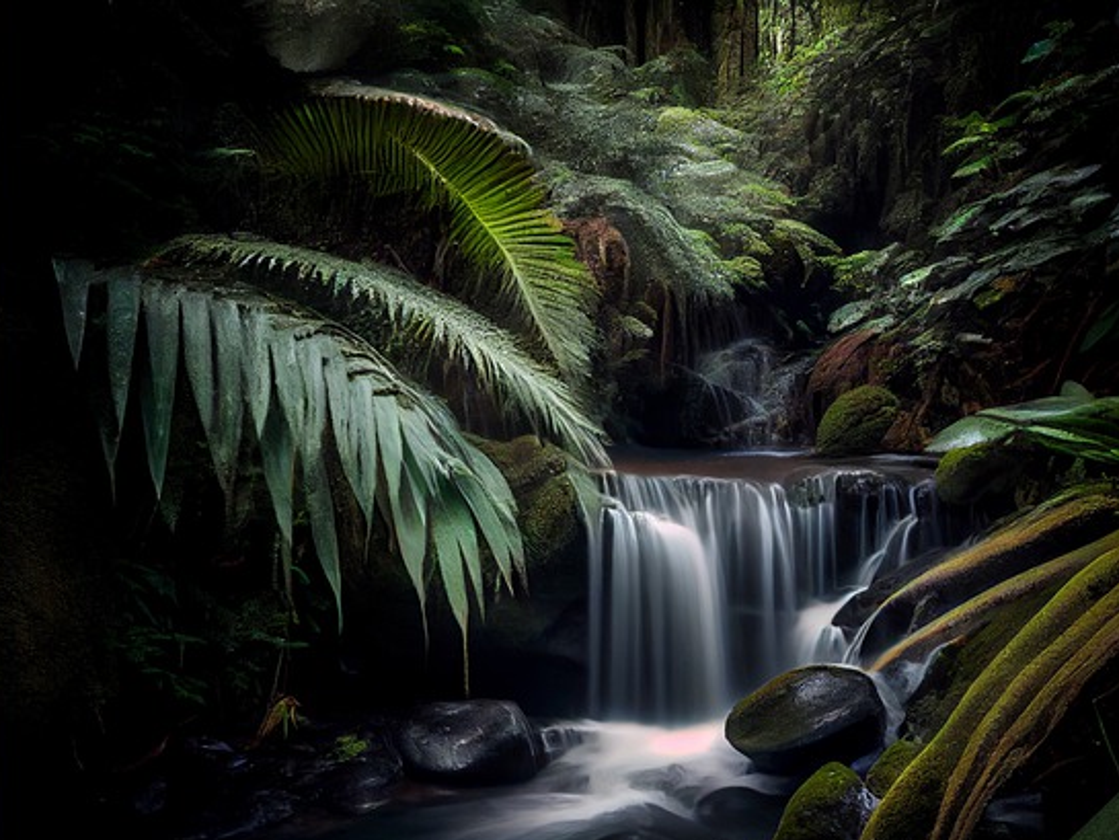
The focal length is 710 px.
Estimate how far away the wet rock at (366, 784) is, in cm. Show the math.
Edge pixels: (320, 800), (400, 770)
Actual size: about 35.2 cm
Size in the image = sqrt((400 - 320)^2 + (800 - 770)^2) = 85 px
Depth = focal length * actual size / size in the image = 710 * 35.2 / 85 = 294.0 cm
